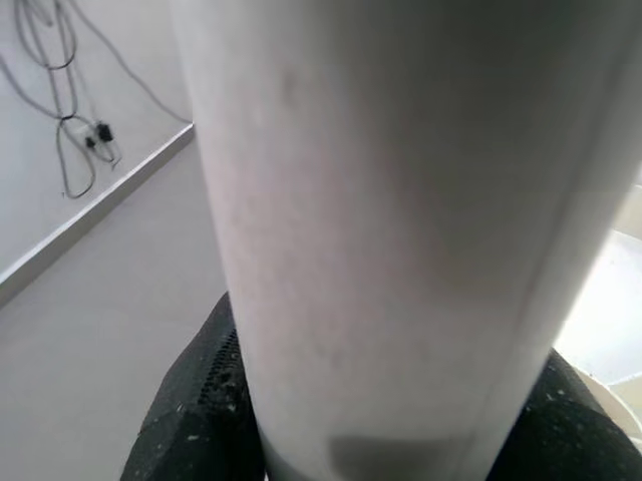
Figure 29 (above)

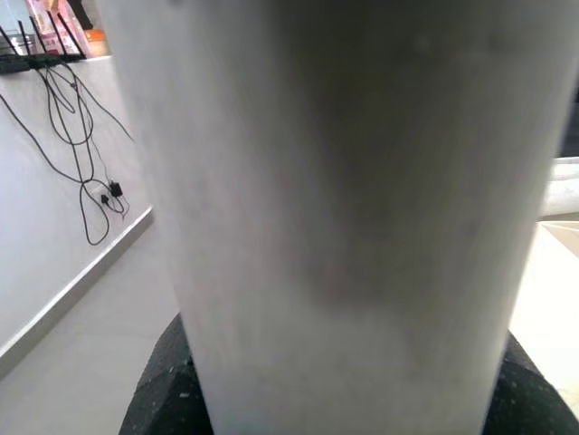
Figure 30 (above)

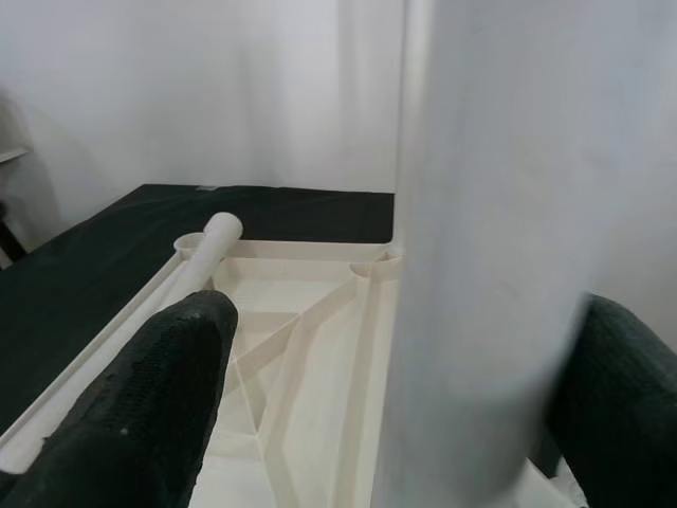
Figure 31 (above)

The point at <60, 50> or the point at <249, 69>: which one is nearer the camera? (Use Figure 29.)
The point at <249, 69>.
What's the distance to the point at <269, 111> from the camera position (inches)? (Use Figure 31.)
32.2 inches.
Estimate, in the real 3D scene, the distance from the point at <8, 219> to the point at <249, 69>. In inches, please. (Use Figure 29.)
49.6 inches.
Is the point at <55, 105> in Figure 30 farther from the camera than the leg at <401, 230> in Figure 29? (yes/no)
Yes.
